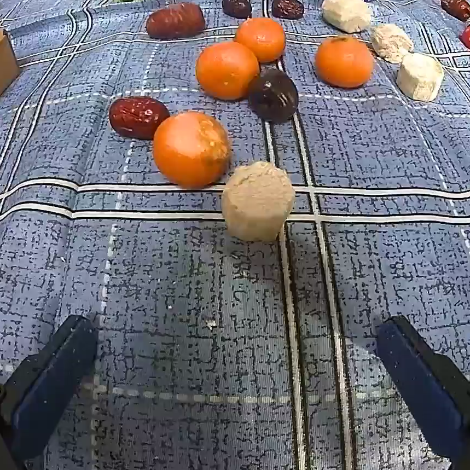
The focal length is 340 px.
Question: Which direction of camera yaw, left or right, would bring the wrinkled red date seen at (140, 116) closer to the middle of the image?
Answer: Left.

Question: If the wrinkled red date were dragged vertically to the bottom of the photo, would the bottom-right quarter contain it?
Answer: No.

